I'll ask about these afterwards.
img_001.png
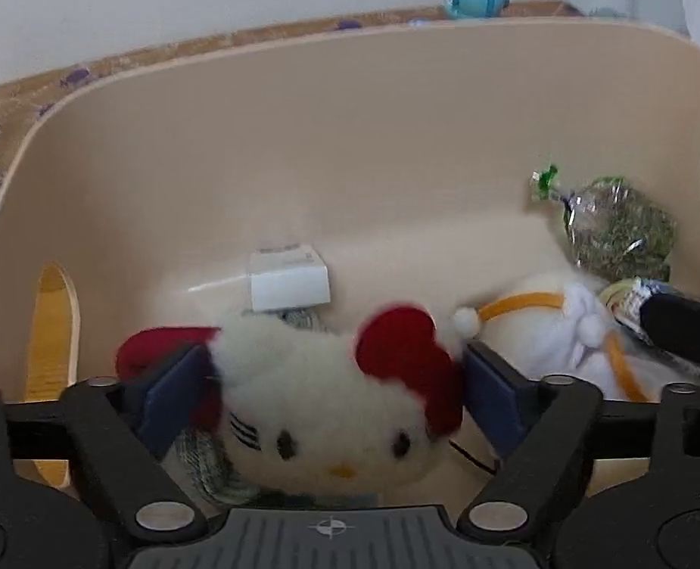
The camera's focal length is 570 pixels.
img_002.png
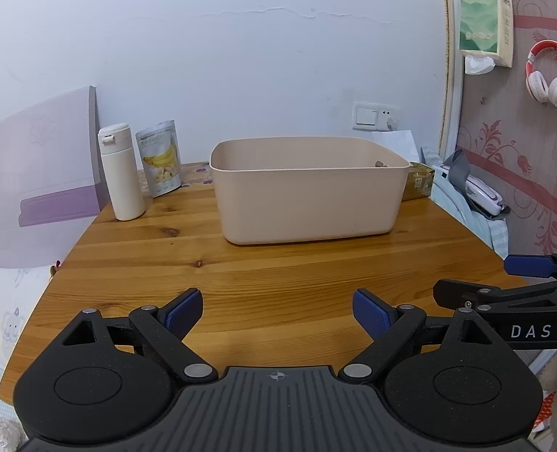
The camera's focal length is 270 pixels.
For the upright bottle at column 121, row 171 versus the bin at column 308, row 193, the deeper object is the upright bottle.
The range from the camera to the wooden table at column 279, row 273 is 33.7 cm.
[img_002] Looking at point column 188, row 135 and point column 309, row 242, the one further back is point column 188, row 135.
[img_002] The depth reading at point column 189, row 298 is 12.2 cm.
